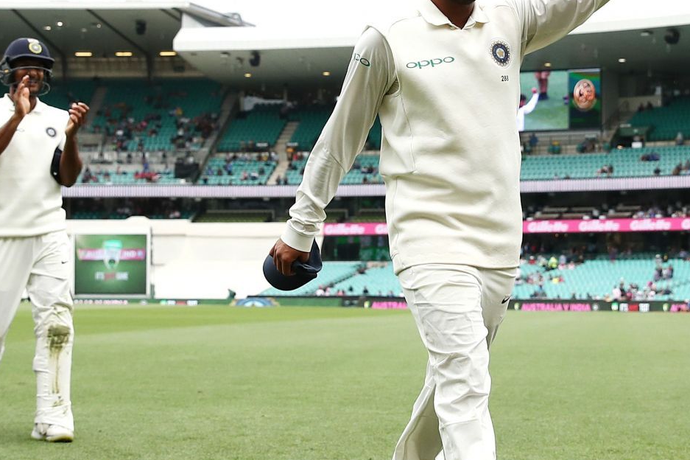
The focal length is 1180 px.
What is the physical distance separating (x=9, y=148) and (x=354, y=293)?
4438 cm

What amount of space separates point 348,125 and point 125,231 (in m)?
42.9

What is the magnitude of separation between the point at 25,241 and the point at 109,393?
317cm

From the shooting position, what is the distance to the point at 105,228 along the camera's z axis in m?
46.1

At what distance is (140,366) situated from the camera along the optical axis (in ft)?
42.7

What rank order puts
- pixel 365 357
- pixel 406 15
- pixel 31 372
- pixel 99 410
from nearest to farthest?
pixel 406 15 → pixel 99 410 → pixel 31 372 → pixel 365 357

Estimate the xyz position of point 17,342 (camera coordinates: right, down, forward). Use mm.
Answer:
(-4811, 1656, 16995)

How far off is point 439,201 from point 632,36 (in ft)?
161

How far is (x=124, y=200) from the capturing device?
60564mm

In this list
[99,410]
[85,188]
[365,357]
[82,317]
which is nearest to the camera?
[99,410]

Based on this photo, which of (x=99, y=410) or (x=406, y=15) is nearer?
(x=406, y=15)

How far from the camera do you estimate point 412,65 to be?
3.97 meters

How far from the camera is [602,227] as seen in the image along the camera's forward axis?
2132 inches

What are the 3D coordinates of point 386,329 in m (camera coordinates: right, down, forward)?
(0.80, 1.95, 23.29)

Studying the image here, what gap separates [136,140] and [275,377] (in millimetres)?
51591

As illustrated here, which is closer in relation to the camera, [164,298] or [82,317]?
[82,317]

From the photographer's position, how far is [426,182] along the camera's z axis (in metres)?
3.99

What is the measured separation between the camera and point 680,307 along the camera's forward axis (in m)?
45.7

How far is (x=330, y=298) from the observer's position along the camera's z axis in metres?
49.6

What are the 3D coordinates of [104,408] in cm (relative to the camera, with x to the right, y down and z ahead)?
(-180, 134, 874)

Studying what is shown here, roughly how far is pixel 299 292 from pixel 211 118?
46.9 feet

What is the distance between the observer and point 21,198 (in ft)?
23.0

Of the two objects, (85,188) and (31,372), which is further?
(85,188)
